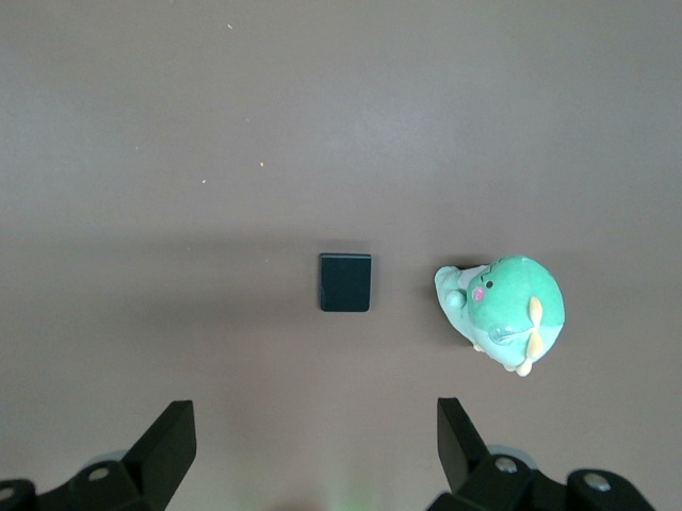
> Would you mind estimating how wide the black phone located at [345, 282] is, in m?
roughly 0.07 metres
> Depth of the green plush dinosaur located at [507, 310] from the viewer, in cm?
roughly 44 centimetres
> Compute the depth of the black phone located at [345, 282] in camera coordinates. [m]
roughly 0.59 metres
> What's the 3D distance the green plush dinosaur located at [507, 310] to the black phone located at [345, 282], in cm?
roughly 23 centimetres
